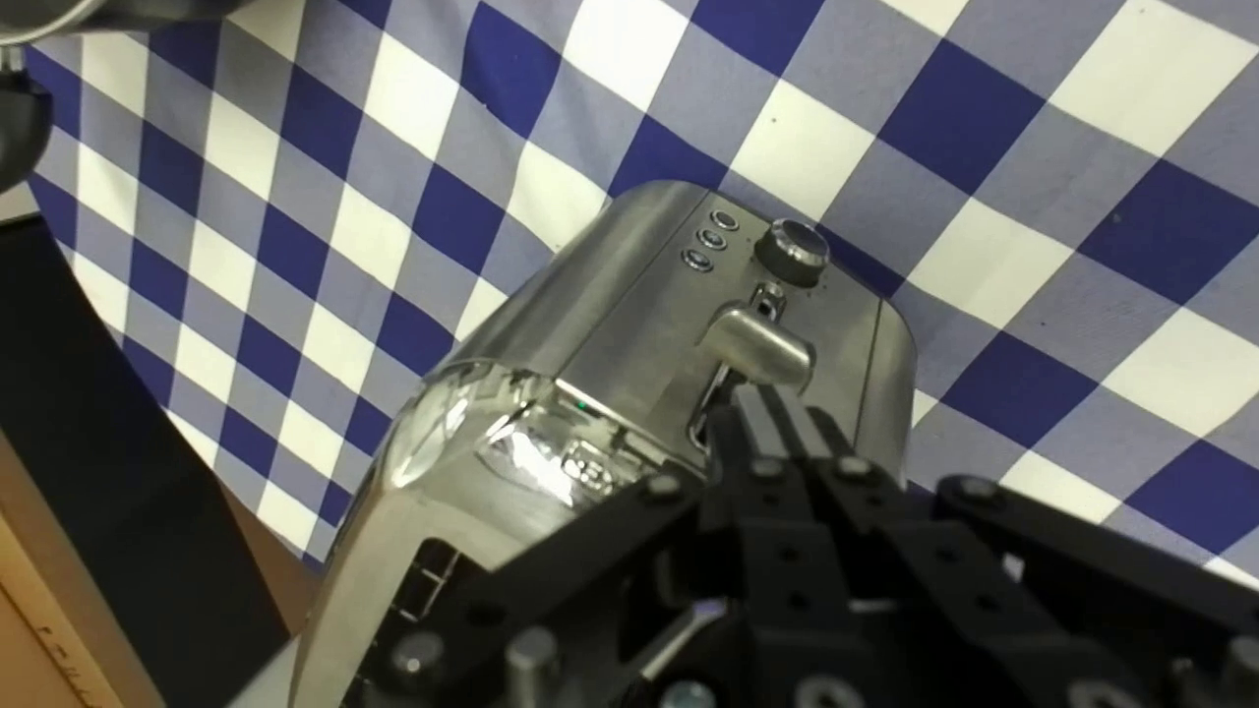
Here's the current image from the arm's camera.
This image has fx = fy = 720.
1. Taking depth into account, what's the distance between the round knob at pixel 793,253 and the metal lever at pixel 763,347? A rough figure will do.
About 6 centimetres, straight-line.
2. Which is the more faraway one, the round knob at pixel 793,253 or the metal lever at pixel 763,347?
It's the round knob.
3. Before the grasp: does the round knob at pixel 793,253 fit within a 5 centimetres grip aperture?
yes
